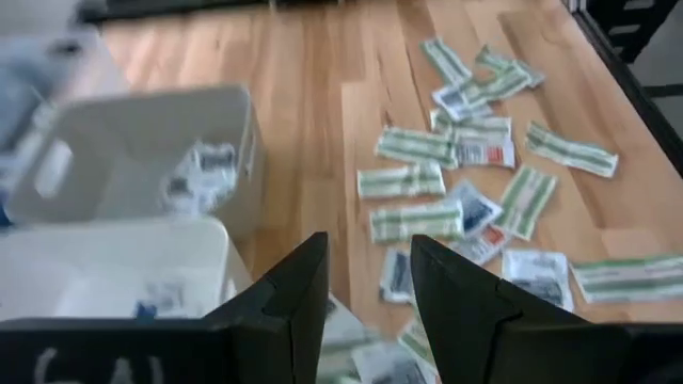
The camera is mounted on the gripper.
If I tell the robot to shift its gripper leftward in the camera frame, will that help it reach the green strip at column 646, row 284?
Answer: no
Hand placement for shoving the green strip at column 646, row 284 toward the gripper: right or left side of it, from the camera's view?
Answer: right
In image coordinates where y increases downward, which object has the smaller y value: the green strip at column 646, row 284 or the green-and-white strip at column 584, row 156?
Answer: the green-and-white strip
